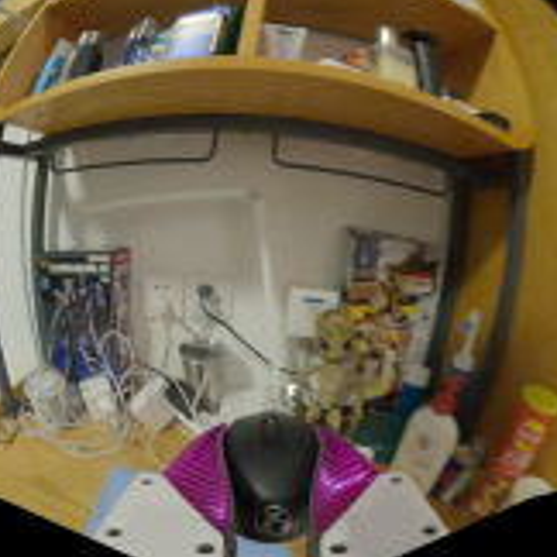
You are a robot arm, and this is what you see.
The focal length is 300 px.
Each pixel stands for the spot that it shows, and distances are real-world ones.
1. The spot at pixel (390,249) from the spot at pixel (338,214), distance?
120 mm
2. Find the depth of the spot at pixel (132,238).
546 mm
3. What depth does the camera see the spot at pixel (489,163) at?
402 mm
